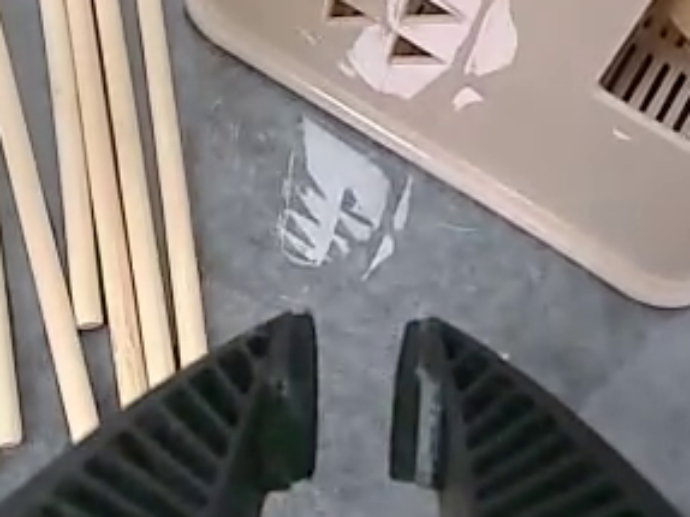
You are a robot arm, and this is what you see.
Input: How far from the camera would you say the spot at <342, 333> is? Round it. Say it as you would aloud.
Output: twenty-three centimetres
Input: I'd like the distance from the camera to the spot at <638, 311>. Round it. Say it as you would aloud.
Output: twenty-five centimetres
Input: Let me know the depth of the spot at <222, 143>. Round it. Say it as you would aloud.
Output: twenty-five centimetres
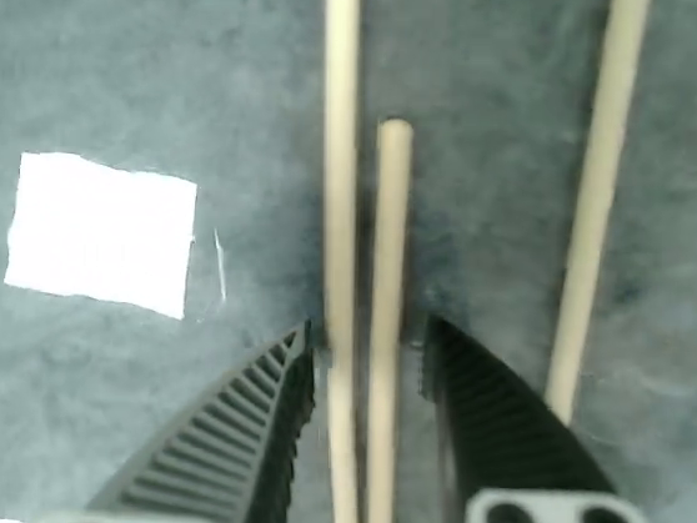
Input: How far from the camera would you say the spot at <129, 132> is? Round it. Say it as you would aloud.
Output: ten centimetres
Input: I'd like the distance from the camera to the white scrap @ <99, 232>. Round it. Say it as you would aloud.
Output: eleven centimetres
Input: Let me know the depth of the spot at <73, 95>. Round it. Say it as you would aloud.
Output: ten centimetres
